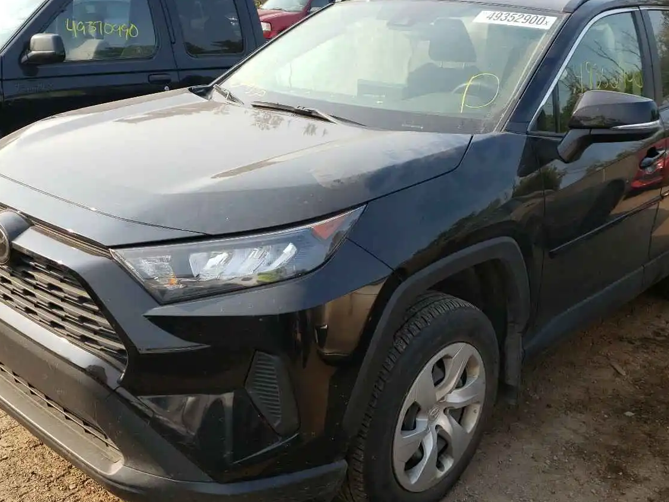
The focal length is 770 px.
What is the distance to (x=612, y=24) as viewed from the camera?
351 centimetres

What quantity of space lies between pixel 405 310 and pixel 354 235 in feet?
1.17

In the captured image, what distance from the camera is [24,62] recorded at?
509 cm

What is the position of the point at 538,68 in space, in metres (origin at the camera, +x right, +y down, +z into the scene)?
(0.82, -0.73, 3.05)

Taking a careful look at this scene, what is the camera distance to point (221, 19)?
6.28 m

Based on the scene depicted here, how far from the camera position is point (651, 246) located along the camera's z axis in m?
3.82

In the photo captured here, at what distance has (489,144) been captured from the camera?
2.76 meters

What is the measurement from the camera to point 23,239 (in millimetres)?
2353

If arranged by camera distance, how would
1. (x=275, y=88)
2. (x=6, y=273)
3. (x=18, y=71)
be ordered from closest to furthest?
(x=6, y=273) → (x=275, y=88) → (x=18, y=71)

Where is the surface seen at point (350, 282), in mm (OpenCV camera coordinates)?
(47, 91, 2208)

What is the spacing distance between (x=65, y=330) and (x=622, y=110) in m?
2.13

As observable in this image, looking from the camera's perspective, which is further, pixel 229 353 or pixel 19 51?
pixel 19 51

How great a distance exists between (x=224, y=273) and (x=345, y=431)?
61cm

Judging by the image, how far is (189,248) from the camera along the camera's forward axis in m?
2.15

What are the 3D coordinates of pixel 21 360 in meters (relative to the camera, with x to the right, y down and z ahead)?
(-0.98, 0.34, 2.43)

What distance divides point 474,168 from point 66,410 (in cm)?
154

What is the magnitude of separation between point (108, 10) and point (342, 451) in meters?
4.36

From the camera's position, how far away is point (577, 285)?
3.30 m

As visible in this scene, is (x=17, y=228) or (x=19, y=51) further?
(x=19, y=51)

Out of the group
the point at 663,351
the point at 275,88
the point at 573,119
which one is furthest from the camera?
the point at 663,351

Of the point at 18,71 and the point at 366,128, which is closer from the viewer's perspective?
the point at 366,128

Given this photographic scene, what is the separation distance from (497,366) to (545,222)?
0.59 metres

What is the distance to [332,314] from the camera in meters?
2.18
